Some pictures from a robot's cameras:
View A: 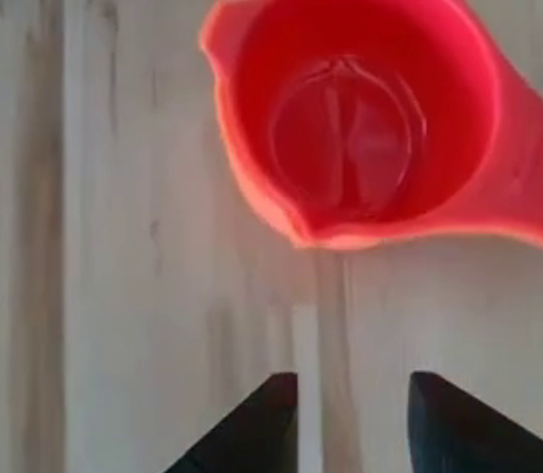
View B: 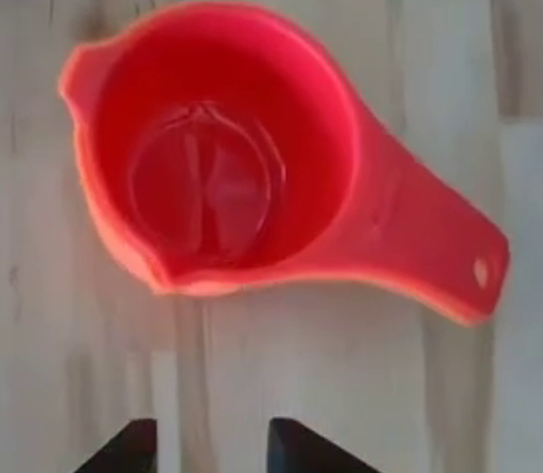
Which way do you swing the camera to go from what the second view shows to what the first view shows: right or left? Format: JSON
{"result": "left"}
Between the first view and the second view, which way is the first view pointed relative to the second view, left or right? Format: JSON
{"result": "left"}
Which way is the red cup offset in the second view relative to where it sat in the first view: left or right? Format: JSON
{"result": "left"}
